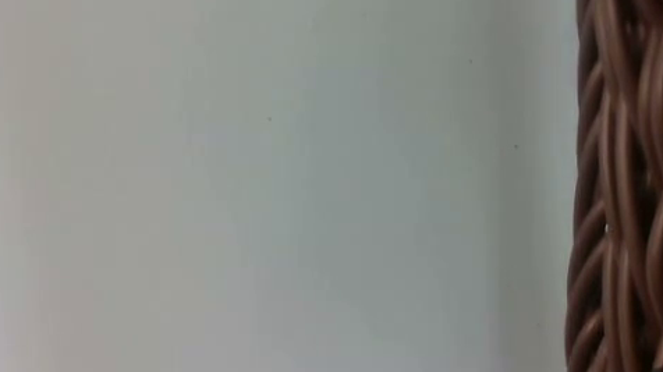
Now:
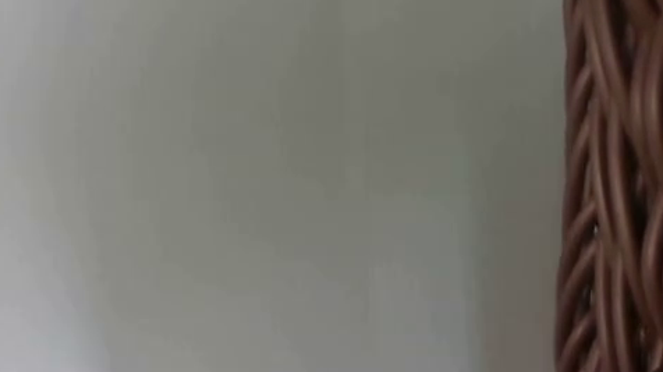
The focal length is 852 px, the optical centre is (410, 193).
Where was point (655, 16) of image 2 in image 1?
moved
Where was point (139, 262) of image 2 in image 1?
out of view
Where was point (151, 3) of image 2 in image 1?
out of view
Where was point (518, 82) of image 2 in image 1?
out of view
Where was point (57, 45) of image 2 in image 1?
out of view
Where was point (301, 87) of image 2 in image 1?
out of view
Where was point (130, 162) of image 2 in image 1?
out of view
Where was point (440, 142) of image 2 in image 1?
out of view
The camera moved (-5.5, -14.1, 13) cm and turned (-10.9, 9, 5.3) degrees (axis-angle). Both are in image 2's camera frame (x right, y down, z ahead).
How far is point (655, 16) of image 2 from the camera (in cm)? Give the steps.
In image 1: it moved, so can't triangulate
Estimated depth ≈ 12.7 cm
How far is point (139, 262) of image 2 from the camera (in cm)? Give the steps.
In image 1: out of view, so can't triangulate
Estimated depth ≈ 16.1 cm
